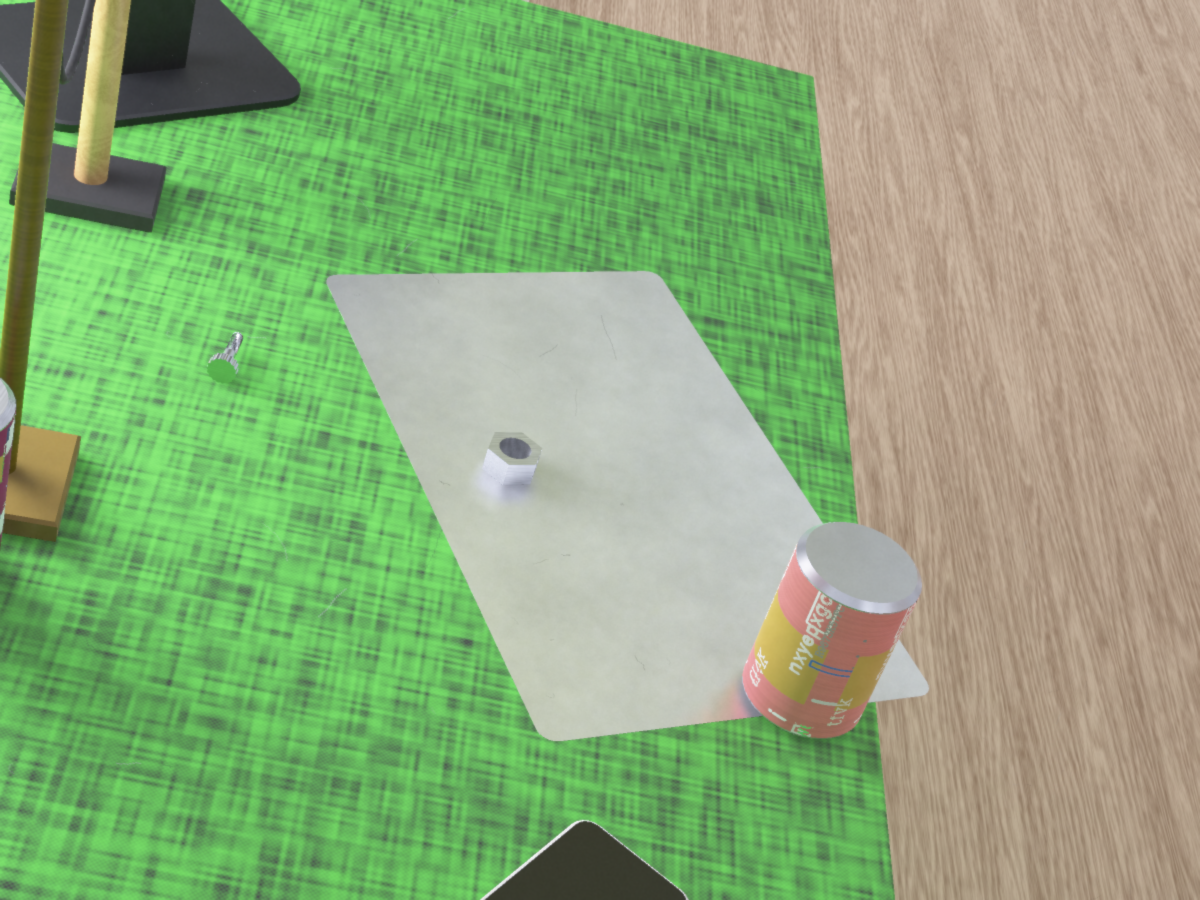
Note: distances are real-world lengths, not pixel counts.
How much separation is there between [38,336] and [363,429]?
212 millimetres

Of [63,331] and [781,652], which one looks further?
[63,331]

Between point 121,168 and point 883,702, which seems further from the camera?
point 883,702

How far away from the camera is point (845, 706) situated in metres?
1.164

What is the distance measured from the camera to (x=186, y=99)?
1528 mm

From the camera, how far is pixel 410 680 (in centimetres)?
113.4

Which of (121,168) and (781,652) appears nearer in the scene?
(781,652)

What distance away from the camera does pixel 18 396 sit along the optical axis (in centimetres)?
112.3

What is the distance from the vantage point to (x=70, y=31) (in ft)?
5.119

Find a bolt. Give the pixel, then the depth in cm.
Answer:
(226,361), 128.3 cm

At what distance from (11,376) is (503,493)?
0.318 metres

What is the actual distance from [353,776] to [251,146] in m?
0.614

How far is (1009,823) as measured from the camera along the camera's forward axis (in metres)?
2.123

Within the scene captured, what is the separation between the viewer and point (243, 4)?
1685 millimetres

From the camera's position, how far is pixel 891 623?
1127mm

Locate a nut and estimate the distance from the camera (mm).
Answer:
(512,458), 1283 mm

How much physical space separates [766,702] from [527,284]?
425 millimetres

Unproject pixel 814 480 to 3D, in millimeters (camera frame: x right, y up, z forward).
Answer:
(145, -21, 1379)

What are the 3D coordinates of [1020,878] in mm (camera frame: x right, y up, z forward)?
(426, -434, 2066)
